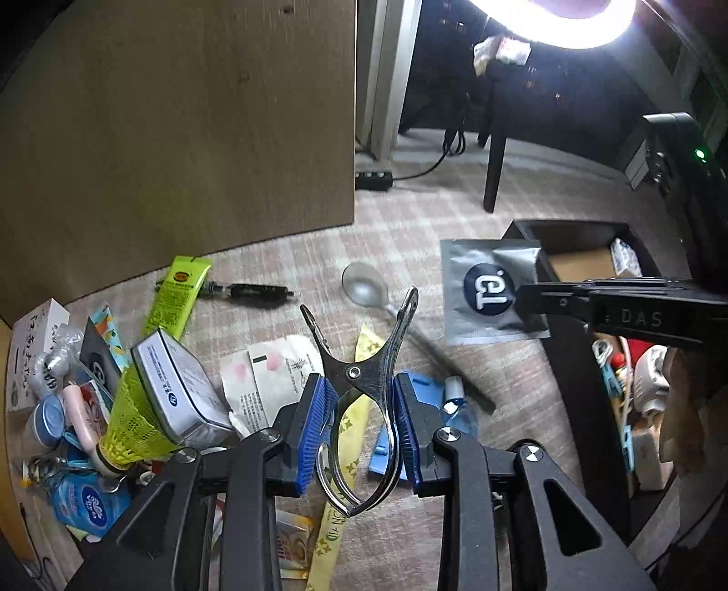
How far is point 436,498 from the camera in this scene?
15.4 cm

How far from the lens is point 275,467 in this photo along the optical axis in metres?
0.065

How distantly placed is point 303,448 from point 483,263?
0.151 metres

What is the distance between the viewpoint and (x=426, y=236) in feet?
0.871

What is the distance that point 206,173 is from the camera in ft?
0.583

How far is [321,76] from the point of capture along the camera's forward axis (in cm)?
15.0

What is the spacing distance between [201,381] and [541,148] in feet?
2.105

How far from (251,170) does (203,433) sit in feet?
0.619

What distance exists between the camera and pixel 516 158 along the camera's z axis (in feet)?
1.278

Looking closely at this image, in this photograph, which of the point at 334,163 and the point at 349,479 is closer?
the point at 349,479

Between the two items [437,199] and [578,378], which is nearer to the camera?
[578,378]

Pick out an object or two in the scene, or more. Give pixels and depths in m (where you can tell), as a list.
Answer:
- green tube (180,291): 0.193 m
- metal spring clip (362,391)
- tin box (175,387): 0.115 m
- yellow shuttlecock (125,425)
- black pen (248,290): 0.208 m
- spoon (364,284): 0.231 m

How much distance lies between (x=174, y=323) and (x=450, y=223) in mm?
277

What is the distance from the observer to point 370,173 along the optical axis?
28.5 cm

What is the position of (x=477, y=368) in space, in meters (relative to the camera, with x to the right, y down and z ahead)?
(0.092, 0.049, 0.203)

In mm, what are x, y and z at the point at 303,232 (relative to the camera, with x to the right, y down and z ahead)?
(-54, -70, 254)

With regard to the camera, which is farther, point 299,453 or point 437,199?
point 437,199

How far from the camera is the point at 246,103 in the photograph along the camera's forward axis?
14.9 cm
